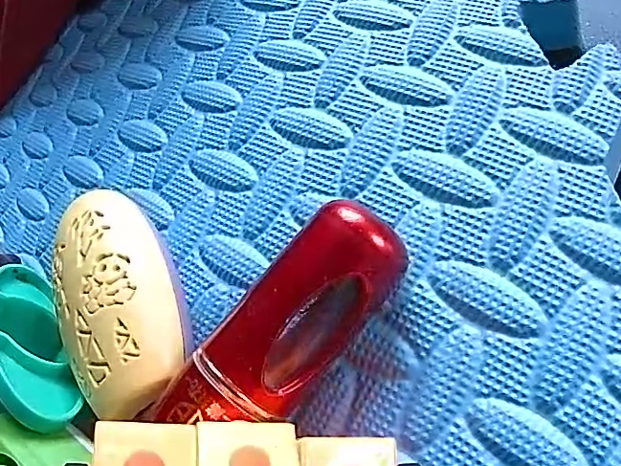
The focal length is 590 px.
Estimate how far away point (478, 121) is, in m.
0.14
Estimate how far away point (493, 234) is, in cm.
12.9
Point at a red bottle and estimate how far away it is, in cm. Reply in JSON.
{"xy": [255, 367], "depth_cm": 12.6}
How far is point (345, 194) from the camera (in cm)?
15.4
